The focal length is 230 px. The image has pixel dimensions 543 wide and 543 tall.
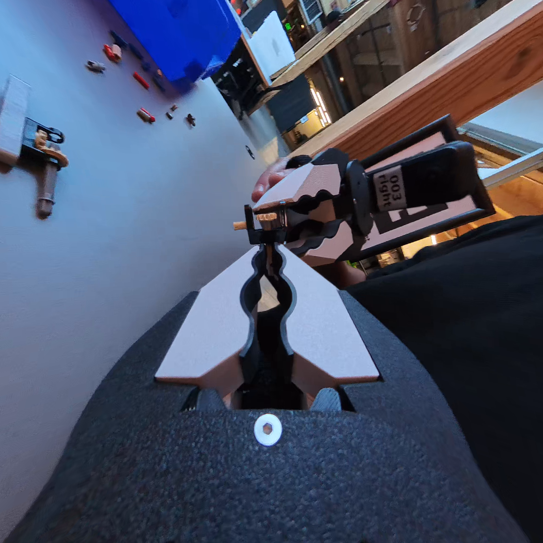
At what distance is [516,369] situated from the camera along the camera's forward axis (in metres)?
0.18

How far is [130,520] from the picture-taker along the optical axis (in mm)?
38

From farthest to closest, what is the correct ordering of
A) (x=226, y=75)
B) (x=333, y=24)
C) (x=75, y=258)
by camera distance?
(x=333, y=24) → (x=226, y=75) → (x=75, y=258)

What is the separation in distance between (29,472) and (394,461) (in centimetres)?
11.5

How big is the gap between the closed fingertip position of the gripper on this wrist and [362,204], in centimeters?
12.6

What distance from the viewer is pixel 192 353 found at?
2.78 inches

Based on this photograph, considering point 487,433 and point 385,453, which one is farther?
point 487,433

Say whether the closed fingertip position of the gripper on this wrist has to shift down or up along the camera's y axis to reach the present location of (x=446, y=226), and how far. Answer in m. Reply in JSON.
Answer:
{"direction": "up", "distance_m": 0.088}

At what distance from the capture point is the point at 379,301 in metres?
0.28

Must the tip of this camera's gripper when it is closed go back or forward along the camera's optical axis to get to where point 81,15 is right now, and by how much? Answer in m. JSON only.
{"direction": "forward", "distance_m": 0.050}

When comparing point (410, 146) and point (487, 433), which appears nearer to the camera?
point (487, 433)

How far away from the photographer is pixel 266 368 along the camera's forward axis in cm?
21.4

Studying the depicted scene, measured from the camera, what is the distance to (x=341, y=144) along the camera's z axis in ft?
2.32

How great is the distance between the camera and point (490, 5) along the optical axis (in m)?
2.85

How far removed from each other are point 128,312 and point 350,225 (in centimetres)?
18.9

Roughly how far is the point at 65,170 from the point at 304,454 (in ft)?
0.59

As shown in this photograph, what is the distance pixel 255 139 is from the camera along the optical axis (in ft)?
13.98

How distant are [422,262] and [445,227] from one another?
266 mm

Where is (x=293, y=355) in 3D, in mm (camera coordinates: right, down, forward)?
(7, 26, 70)

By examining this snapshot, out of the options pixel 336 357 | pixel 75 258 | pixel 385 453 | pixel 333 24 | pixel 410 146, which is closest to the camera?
pixel 385 453

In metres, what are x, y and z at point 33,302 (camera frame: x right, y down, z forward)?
(-0.101, 0.013, 0.097)

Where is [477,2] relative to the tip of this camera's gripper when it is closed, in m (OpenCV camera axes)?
(2.594, -3.365, 2.711)

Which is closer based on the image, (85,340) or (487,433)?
(85,340)

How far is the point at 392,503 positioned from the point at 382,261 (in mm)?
3955

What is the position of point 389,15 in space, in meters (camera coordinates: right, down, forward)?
(2.018, -4.373, 3.894)

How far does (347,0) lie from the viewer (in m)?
4.54

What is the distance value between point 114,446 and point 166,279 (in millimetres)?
124
